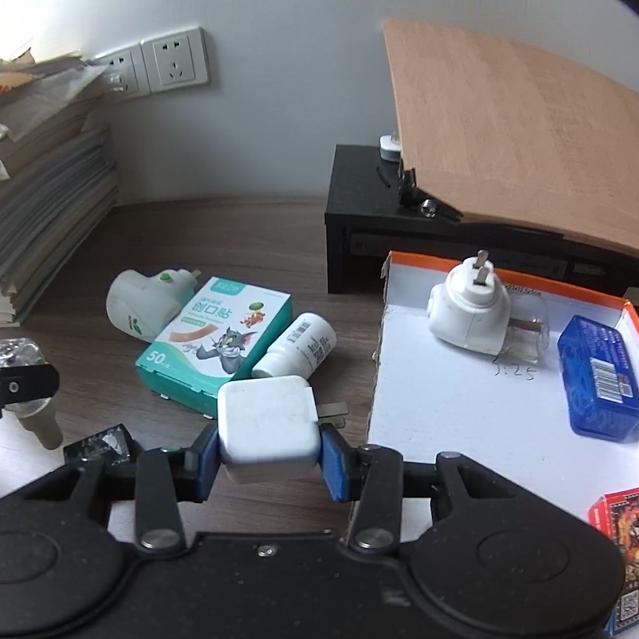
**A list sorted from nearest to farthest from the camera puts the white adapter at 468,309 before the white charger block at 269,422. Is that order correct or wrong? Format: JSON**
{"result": "wrong"}

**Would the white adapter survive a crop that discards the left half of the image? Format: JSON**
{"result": "yes"}

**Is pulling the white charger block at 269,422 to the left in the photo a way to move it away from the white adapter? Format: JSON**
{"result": "yes"}

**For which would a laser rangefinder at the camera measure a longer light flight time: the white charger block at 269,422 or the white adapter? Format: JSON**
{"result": "the white adapter"}

